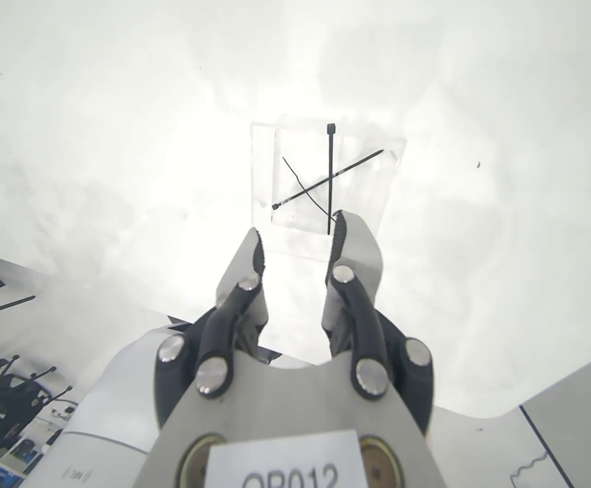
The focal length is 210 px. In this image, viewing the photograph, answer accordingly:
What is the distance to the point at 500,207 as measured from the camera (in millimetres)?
156

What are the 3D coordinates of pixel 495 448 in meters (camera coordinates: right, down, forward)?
(1.358, 1.596, 1.484)

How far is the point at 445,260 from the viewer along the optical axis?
0.602 ft

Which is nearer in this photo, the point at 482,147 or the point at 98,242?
the point at 482,147

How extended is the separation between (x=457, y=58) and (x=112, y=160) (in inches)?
11.68

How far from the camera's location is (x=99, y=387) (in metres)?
0.379

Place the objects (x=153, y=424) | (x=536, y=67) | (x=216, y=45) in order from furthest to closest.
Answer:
(x=153, y=424) > (x=216, y=45) > (x=536, y=67)

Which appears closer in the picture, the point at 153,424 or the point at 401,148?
the point at 401,148

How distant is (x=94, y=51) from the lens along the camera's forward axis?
6.19 inches

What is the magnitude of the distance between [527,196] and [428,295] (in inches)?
4.39

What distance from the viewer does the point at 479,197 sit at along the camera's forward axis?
15.6 centimetres

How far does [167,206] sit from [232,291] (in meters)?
0.189

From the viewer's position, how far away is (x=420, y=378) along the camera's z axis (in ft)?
0.215

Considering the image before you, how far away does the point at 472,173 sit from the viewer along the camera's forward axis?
0.150m

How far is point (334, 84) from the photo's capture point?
142 millimetres

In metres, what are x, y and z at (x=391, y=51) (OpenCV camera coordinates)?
(0.051, -0.111, 0.129)

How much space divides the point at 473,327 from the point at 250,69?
307 millimetres
